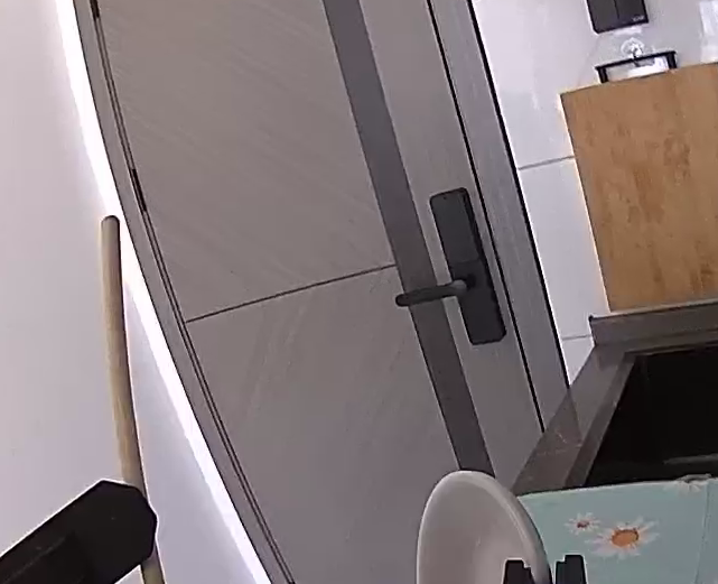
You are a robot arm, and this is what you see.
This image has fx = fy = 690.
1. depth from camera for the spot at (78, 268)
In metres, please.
1.521m.
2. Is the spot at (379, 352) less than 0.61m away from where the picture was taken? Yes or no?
No.
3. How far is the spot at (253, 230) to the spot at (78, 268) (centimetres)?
44.8cm.
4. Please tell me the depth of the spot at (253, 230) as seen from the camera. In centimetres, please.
143.8cm.
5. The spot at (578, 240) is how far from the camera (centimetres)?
108.8cm.
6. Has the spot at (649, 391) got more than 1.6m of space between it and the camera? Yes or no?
No.
